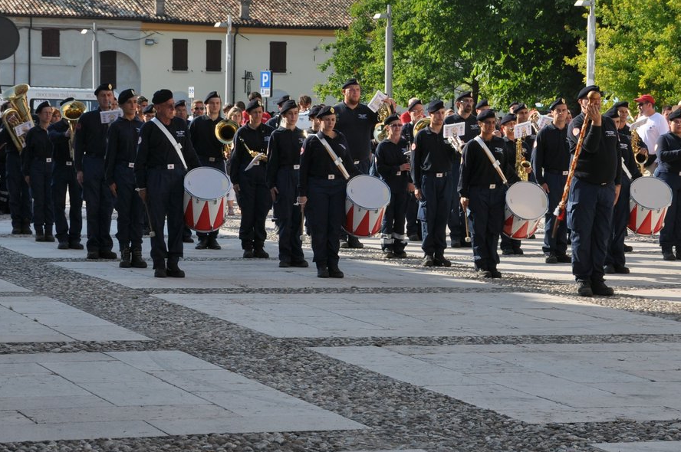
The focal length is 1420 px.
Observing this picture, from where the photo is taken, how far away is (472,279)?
570 inches

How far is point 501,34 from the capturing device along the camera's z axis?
43.0m

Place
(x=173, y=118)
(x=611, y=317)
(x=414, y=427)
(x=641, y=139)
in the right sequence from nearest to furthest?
(x=414, y=427) < (x=611, y=317) < (x=173, y=118) < (x=641, y=139)

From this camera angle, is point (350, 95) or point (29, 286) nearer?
point (29, 286)

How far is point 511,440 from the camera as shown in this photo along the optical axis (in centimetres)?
683

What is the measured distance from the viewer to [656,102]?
3892 cm

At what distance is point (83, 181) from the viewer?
53.5 ft

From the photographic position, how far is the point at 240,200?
16900mm

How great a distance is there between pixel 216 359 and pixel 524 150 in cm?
1136

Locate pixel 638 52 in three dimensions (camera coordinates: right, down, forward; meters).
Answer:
(8.10, -4.72, 38.15)

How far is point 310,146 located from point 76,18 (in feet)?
208

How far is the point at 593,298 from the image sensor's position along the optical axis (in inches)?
510

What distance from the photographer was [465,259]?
16.9m

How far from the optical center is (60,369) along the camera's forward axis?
8.60 m

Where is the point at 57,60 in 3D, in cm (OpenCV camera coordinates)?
(-1484, -870, 7527)

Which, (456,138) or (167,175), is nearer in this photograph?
(167,175)

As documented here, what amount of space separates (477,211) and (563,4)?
91.0ft

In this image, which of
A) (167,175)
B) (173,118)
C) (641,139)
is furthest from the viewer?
(641,139)

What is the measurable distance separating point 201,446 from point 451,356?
3111mm

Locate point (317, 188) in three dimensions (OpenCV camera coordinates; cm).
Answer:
(-23, -39, 1444)

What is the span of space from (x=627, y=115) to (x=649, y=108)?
367 cm

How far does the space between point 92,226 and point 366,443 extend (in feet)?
33.1
